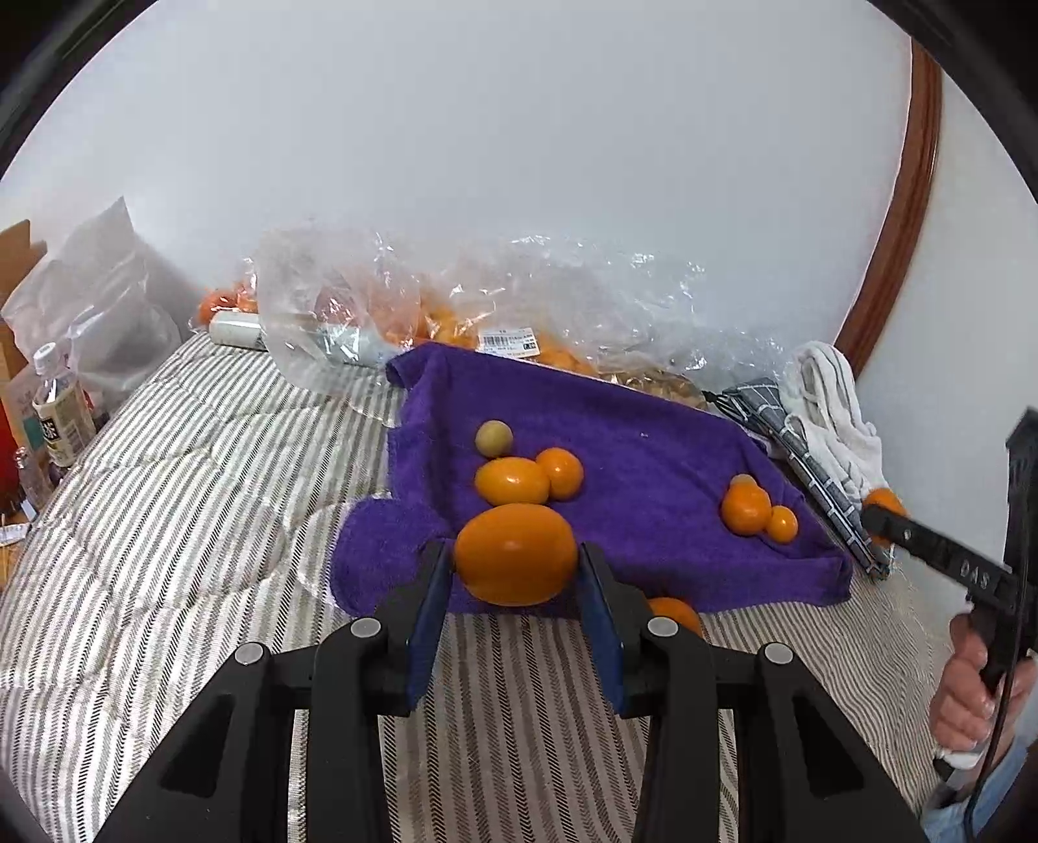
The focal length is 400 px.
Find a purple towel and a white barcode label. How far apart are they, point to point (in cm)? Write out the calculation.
Purple towel: at (649, 467), depth: about 31.6 cm
White barcode label: at (508, 339), depth: about 38.3 cm
Gap across the image: about 16.9 cm
Depth gap = 38.3 - 31.6 = 6.7 cm
Distance = sqrt(gap across the image^2 + depth gap^2) = sqrt(16.9^2 + 6.7^2) = 18.2 cm
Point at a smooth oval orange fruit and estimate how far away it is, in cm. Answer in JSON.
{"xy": [515, 555], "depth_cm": 10.4}
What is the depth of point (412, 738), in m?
0.117
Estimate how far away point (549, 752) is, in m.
0.125
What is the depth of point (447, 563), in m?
0.110
